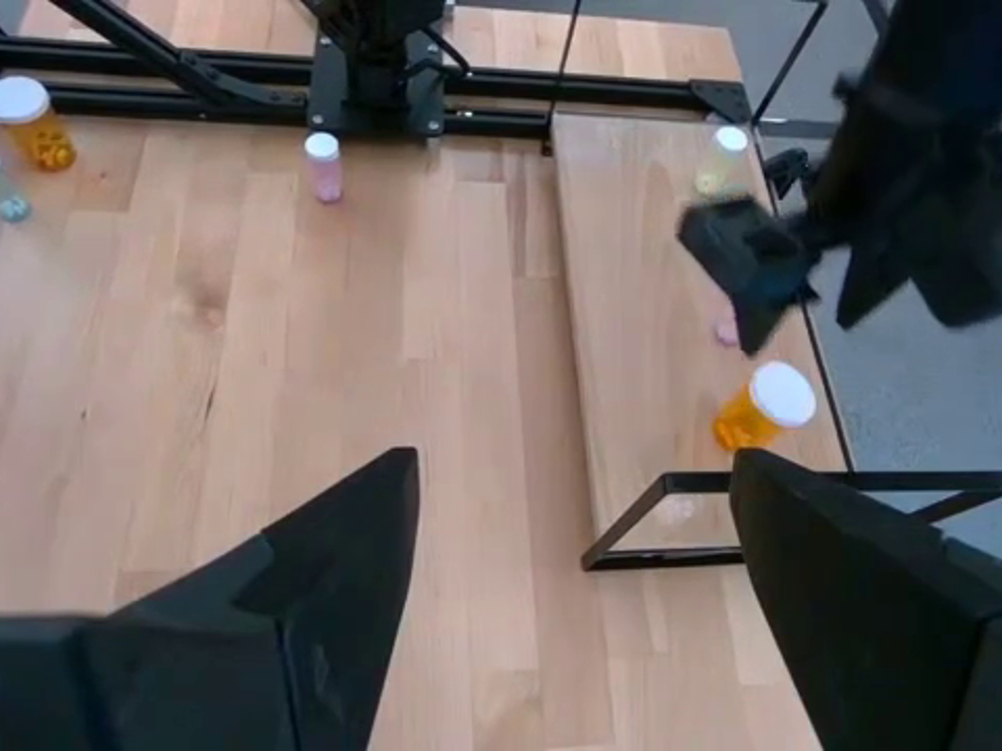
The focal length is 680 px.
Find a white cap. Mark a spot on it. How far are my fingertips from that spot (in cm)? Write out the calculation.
Where the fingertips would meet: at (570, 482), depth ≈ 10.9 cm
White cap: at (779, 386), depth ≈ 44.4 cm
Ahead = object depth - fingertip depth = 44.4 - 10.9 = 33.5 cm
Right of the fingertips ≈ 17.1 cm
Down from the fingertips ≈ -0.6 cm
Total distance = √(ahead² + right² + down²) = √(33.5² + 17.1² + (-0.6)²) = 37.6 cm
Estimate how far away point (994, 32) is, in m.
0.235
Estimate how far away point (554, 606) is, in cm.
47.5
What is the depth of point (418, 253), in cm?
59.5
